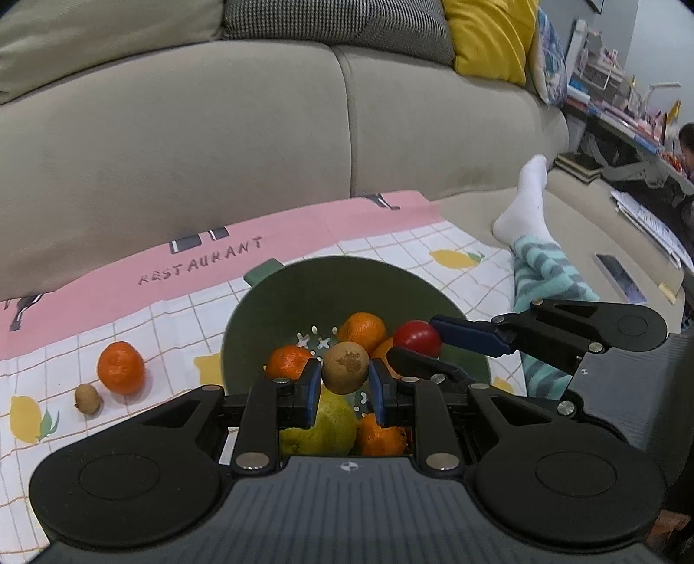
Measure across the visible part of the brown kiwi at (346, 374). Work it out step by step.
Actual size: about 2.5 cm
Endpoints: (346, 341), (346, 394)
Size in the image = 394 - 341 = 53 px
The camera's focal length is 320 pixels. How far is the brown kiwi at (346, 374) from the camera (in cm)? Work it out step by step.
Distance from the camera = focal length * actual size / size in the image = 320 * 2.5 / 53 = 15.1 cm
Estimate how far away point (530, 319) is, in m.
0.15
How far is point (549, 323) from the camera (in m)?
0.15
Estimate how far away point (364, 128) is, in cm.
50.4
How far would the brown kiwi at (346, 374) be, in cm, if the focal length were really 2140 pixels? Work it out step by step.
Distance from the camera = focal length * actual size / size in the image = 2140 * 2.5 / 53 = 100.9 cm
